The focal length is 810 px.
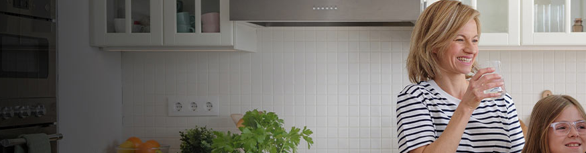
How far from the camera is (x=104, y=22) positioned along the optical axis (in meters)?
3.09

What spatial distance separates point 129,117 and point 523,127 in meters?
1.58

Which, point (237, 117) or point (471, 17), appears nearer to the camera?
point (471, 17)

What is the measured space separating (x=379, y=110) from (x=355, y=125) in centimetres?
11

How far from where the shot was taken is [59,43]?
9.69 ft

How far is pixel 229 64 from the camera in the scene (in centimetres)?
331

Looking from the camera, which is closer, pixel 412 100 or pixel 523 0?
pixel 412 100

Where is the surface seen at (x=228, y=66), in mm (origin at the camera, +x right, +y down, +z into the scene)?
(-254, -39, 3311)

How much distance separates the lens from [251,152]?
1097 millimetres

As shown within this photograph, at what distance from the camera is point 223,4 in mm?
2989

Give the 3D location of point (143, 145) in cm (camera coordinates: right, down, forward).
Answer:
(-55, 26, 312)

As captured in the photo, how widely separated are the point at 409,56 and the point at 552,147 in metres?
0.36

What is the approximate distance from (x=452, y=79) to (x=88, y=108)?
71.8 inches

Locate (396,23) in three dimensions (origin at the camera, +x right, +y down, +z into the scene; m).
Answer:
(0.38, -0.20, 2.96)

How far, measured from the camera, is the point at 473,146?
1.66m

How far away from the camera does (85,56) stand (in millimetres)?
3082

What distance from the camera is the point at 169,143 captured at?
3.36 meters

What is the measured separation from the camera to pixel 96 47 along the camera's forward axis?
3.18 metres

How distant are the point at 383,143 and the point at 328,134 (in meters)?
0.23

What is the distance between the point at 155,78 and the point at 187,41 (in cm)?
40

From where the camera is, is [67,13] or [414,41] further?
[67,13]
